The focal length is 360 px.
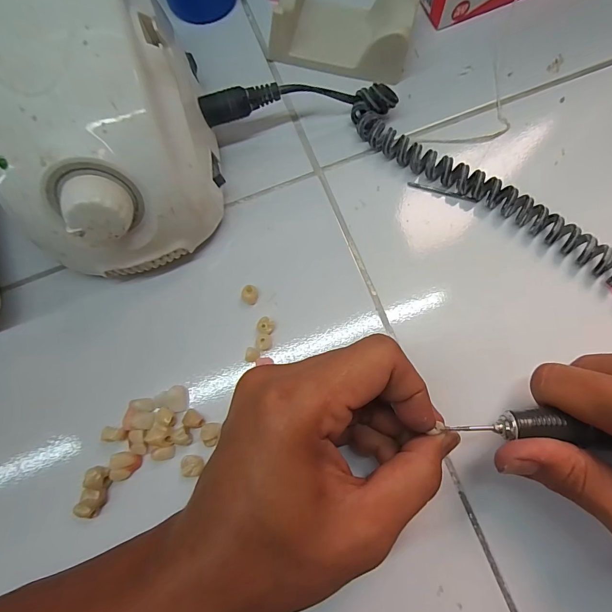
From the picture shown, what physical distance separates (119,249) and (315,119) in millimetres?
148

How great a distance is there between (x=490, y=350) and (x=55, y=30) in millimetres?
264

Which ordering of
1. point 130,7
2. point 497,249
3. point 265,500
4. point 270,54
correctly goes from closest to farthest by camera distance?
1. point 265,500
2. point 130,7
3. point 497,249
4. point 270,54

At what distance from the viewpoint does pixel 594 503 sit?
13.9 centimetres

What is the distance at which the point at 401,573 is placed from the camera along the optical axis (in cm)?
17.8

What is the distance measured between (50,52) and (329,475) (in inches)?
8.25

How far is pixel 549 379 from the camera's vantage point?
0.537 feet

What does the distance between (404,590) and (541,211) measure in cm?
22.5

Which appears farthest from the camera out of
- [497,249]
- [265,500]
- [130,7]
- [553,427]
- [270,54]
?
[270,54]

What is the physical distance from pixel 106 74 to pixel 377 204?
0.150 metres

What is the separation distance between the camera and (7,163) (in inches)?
6.78

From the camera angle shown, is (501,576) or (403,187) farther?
(403,187)

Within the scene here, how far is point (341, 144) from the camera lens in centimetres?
24.1

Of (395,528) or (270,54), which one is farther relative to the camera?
(270,54)

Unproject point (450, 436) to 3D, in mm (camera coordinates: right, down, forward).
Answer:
(72, 64, 169)

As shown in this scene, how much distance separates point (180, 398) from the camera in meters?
0.209

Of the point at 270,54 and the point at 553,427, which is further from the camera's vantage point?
the point at 270,54

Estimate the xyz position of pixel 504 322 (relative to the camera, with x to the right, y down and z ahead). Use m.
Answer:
(0.125, 0.010, 0.214)

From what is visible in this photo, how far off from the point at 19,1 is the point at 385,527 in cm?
26.4

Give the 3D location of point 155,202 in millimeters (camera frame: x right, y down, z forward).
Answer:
(-74, -51, 189)

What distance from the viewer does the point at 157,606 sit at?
135 mm

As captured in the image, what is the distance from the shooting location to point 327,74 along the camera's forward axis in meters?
0.247

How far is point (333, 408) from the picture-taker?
0.133 metres
